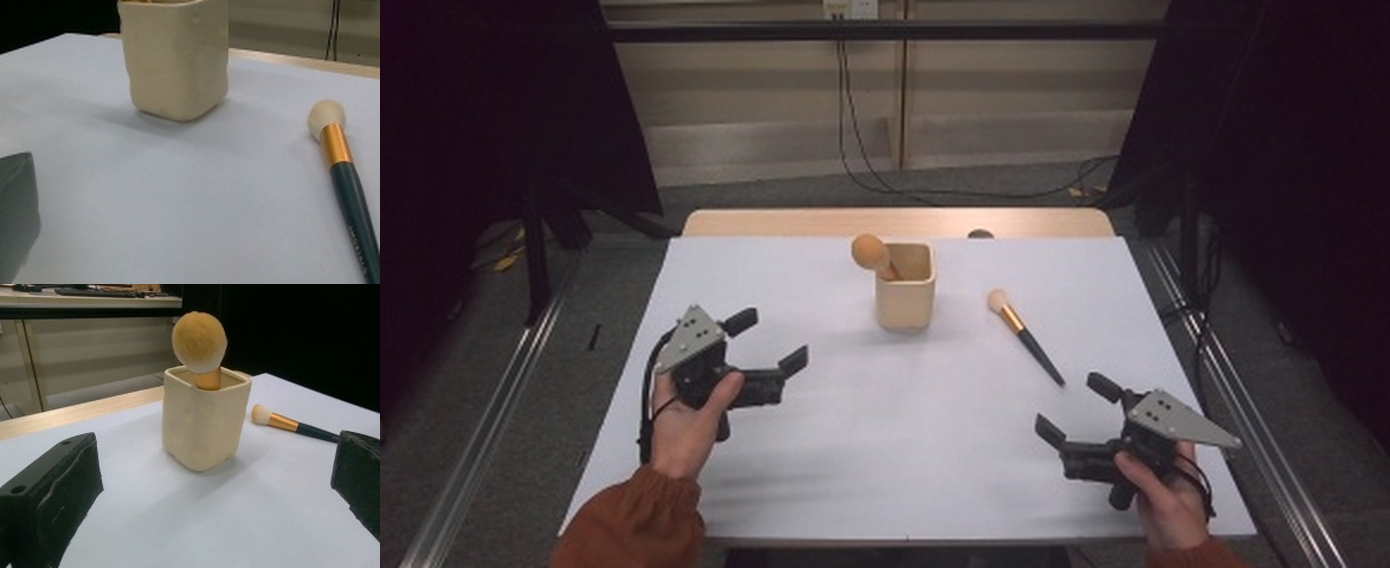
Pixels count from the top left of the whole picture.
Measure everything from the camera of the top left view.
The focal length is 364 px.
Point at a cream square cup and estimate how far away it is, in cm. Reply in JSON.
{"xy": [175, 52], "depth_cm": 30.2}
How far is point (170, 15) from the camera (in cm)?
28.8
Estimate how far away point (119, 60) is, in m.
0.530
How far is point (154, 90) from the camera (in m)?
0.335
